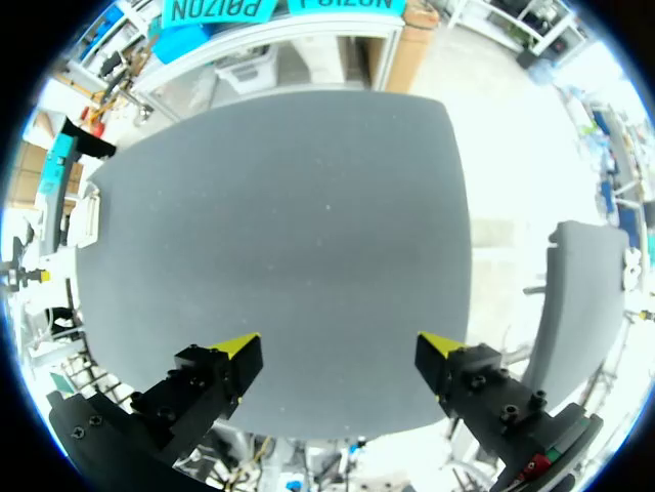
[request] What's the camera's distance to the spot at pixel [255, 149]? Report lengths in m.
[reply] I'd estimate 0.328 meters.
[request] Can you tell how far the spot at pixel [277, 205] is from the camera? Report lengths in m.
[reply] Around 0.329 meters.
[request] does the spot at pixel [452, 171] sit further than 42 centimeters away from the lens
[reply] Nope.
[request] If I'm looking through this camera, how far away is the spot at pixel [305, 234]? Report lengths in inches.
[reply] Roughly 13.0 inches from the viewpoint.
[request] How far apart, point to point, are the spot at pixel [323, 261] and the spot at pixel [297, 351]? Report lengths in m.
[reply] Approximately 0.155 meters.
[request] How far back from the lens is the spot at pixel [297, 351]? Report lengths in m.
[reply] 0.331 meters, roughly.
